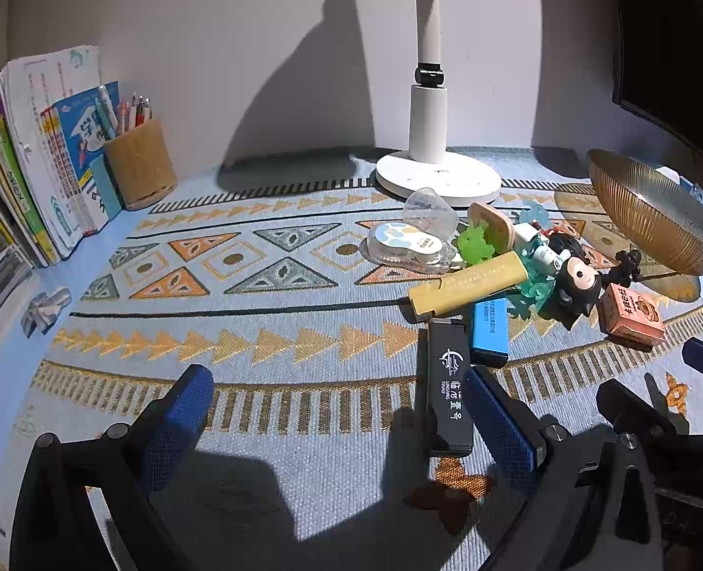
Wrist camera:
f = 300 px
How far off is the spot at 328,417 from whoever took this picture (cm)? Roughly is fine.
about 14 cm
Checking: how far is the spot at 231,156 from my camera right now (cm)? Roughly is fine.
about 41 cm
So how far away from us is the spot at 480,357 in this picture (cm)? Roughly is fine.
about 16 cm
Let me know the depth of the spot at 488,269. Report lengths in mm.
about 178 mm
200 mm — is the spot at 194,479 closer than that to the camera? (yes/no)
yes
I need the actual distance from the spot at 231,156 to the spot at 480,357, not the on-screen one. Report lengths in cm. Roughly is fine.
about 44 cm
